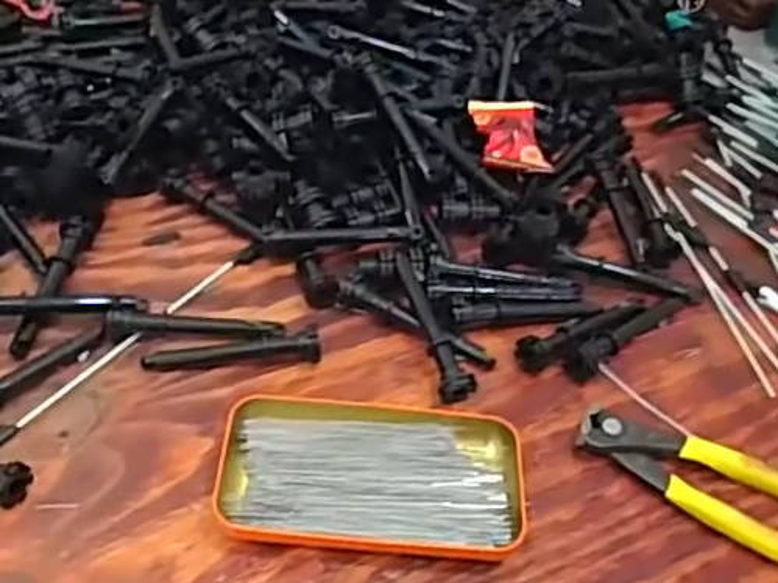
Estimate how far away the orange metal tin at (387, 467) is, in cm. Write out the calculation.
Edges: (217, 465), (526, 490)
Real size ≈ 14.9 cm
Apparent size = √((526 − 217)² + (490 − 465)²) = 310 px
Focal length ≈ 880 px
Depth = focal length × real size ÷ apparent size = 880 × 14.9 ÷ 310 = 42.3 cm
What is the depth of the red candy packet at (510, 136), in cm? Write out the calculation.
Edges: (468, 101), (552, 171)
Real size ≈ 7.2 cm
Apparent size = √((552 − 468)² + (171 − 101)²) = 109 px
Depth = focal length × real size ÷ apparent size = 880 × 7.2 ÷ 109 = 58.1 cm
